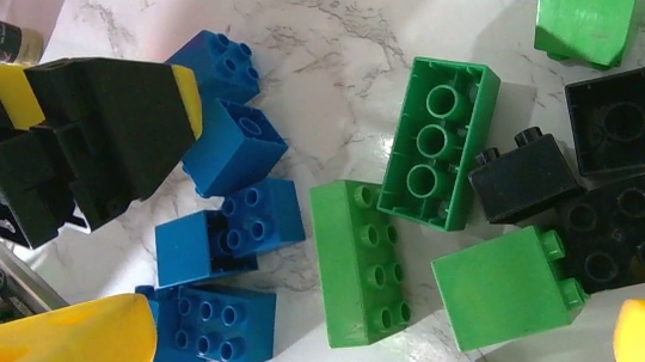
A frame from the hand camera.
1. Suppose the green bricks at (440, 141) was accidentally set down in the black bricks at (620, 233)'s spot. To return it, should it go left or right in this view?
left
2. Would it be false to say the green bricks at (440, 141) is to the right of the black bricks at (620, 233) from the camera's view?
yes
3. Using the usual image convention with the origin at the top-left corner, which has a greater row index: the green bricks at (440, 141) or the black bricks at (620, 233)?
the black bricks
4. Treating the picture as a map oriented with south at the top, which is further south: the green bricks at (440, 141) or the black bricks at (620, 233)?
the green bricks
